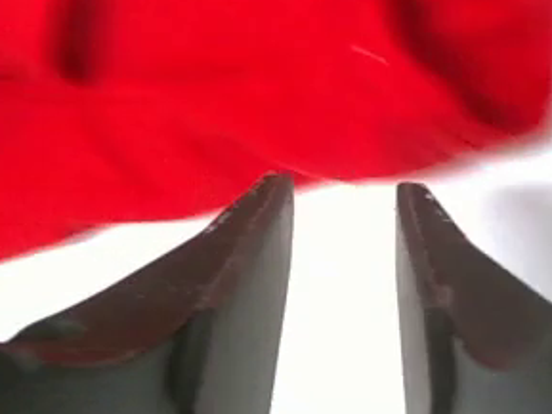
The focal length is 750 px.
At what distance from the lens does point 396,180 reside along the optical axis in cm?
21.7

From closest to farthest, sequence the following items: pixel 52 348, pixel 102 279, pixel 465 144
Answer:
pixel 52 348
pixel 465 144
pixel 102 279

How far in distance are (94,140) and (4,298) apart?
0.112 meters

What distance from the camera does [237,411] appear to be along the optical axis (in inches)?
4.39

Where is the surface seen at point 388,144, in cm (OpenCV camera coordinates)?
(3.2, -1.8, 21.1)

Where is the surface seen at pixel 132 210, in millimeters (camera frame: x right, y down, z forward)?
(-50, 1, 275)

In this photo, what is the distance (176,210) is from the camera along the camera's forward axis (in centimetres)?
26.4

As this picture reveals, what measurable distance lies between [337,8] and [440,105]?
40 millimetres

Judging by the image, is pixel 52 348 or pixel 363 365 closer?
pixel 52 348

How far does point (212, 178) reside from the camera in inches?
9.73

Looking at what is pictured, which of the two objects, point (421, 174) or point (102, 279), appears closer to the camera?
point (421, 174)

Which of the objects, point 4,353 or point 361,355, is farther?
point 361,355

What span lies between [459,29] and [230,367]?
0.122m

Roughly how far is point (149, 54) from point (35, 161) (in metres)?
0.077

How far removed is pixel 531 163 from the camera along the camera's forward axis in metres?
0.193

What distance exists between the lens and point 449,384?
0.072 m

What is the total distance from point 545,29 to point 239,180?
106mm

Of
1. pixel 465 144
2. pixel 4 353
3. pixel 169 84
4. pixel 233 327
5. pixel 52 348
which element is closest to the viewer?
pixel 4 353

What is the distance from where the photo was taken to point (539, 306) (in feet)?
0.284

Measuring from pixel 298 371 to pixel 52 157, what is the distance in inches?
4.70

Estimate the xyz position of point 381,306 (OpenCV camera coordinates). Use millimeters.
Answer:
(33, 30, 234)

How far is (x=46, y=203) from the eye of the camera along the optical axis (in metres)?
0.299

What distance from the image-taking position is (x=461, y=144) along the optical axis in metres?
0.200
